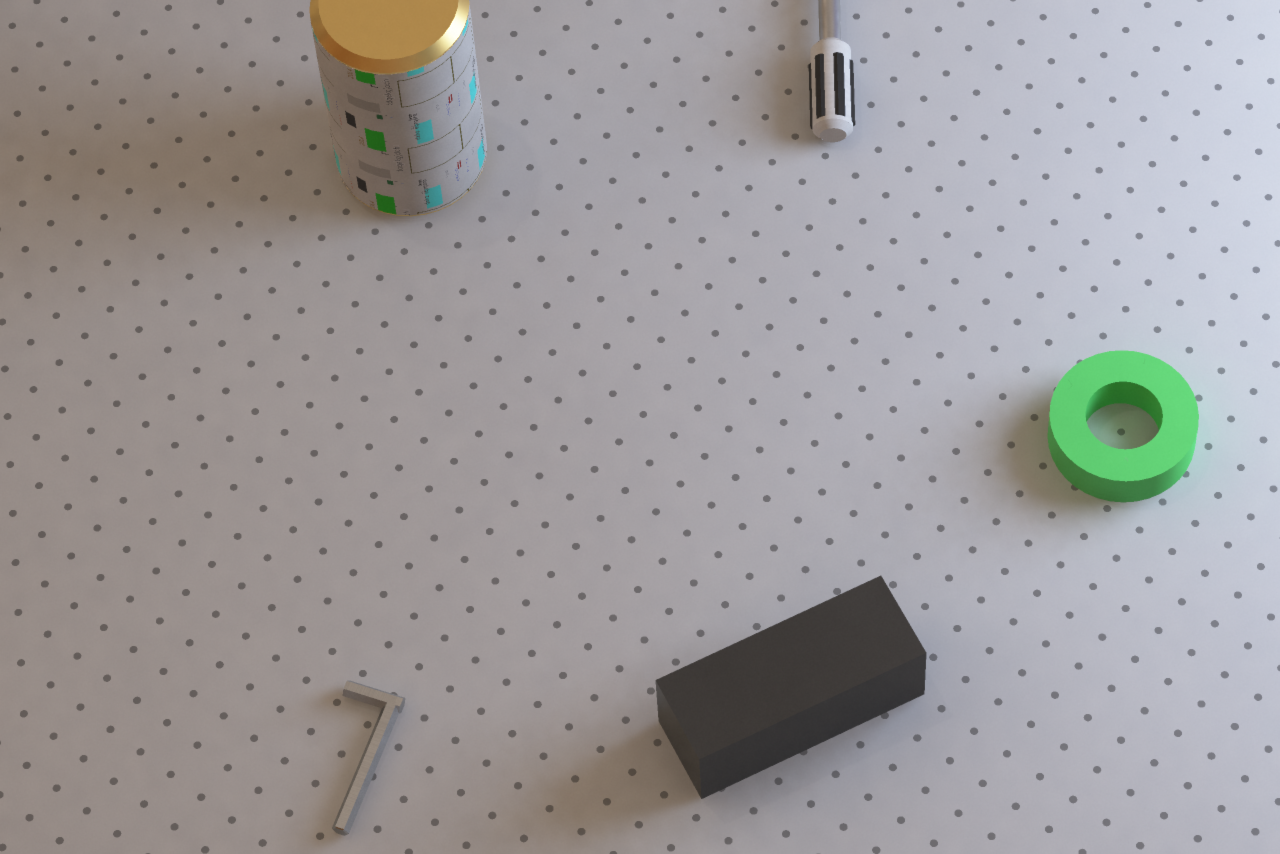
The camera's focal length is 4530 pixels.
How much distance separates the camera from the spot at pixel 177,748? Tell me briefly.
Roughly 6.0 feet.

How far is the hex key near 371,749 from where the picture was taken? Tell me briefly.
I'd say 6.0 feet.

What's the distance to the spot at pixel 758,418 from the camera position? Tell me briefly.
The camera is 6.2 feet from the spot at pixel 758,418.

